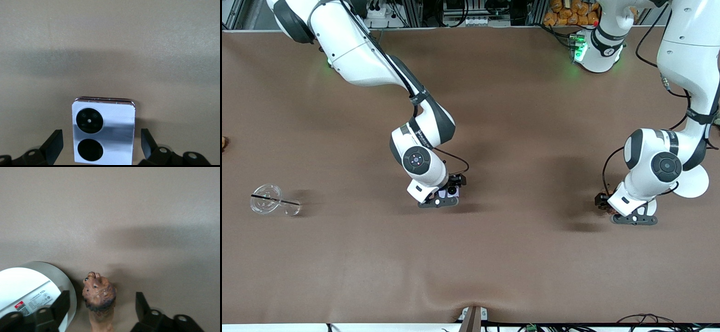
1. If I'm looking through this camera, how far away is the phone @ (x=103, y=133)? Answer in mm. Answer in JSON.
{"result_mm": 151}
